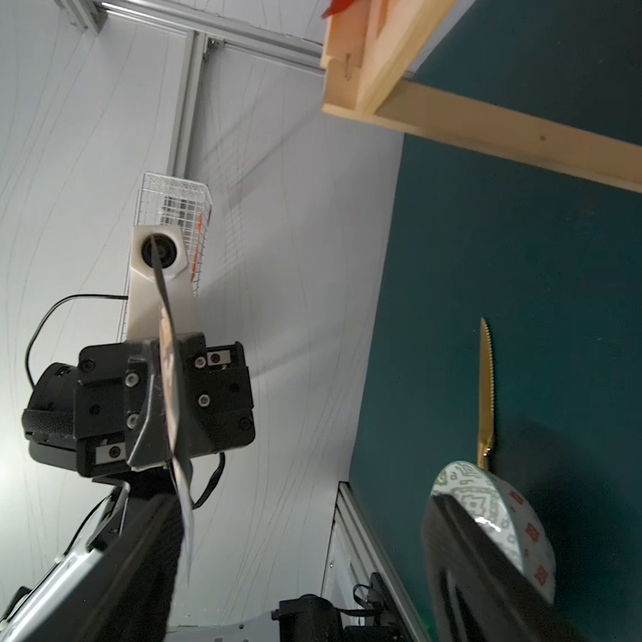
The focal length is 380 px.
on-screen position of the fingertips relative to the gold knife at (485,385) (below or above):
Below
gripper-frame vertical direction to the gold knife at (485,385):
Down
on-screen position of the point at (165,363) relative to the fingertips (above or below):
Above
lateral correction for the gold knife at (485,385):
Right
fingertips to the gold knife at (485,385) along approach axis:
23.0 cm
